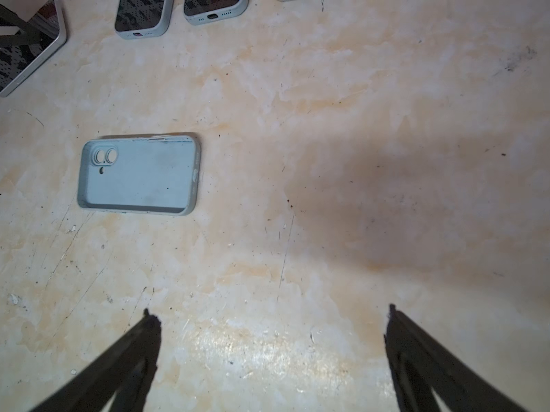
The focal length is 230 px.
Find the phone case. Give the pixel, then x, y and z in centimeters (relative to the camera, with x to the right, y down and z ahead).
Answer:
(138,176), at (-14.7, -3.0, 24.6)

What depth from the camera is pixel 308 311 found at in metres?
0.18

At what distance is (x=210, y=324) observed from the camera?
8.10 inches

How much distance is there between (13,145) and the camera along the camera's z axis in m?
0.31

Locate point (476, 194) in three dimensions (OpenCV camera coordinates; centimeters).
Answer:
(14.0, -0.8, 16.2)

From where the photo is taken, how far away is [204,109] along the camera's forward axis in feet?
0.76

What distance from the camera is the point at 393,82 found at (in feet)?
0.60

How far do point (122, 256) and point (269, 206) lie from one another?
6.57 inches

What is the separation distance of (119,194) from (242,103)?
0.16 meters

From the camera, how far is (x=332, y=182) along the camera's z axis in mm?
189

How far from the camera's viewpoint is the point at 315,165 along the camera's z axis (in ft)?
0.64

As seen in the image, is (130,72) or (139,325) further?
(130,72)

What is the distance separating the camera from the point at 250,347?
0.19m

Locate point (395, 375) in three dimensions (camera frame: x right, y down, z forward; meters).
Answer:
(0.045, 0.060, 0.089)

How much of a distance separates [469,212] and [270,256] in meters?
0.15

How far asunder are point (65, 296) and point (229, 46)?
31.1 centimetres

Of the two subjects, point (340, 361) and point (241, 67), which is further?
point (241, 67)

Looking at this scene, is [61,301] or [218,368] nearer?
[218,368]
